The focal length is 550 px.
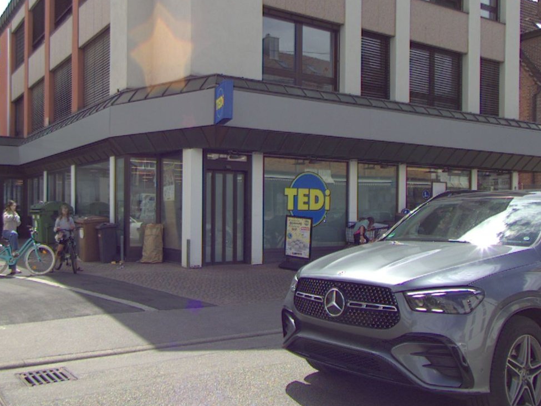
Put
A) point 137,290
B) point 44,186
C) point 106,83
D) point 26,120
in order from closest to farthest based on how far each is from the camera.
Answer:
point 137,290 < point 106,83 < point 44,186 < point 26,120

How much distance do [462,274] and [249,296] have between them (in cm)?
519

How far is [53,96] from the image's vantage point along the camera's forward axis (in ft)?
60.0

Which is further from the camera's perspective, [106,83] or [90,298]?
[106,83]

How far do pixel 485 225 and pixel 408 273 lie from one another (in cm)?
276

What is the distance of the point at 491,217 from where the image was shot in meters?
6.95

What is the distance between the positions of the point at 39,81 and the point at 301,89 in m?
12.1

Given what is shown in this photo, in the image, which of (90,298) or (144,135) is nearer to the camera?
(90,298)

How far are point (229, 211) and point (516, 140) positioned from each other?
9838 mm

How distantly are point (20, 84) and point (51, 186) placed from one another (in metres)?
6.31

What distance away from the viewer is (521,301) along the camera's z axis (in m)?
4.36

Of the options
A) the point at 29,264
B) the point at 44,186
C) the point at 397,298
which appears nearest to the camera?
the point at 397,298

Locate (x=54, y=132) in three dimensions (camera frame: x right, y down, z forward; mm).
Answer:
(-6704, -2089, 16146)

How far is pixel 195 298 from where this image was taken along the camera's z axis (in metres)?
8.65

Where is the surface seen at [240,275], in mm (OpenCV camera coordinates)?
(-626, 1374, 10745)

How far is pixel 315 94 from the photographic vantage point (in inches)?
510

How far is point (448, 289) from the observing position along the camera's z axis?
4563mm

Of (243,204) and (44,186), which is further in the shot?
(44,186)

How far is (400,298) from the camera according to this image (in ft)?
15.7

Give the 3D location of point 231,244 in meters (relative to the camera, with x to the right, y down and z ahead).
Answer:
(-0.92, 0.93, 12.69)

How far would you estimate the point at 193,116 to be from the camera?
11.1 meters

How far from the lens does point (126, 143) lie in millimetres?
12570

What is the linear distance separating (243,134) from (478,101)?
1022 cm
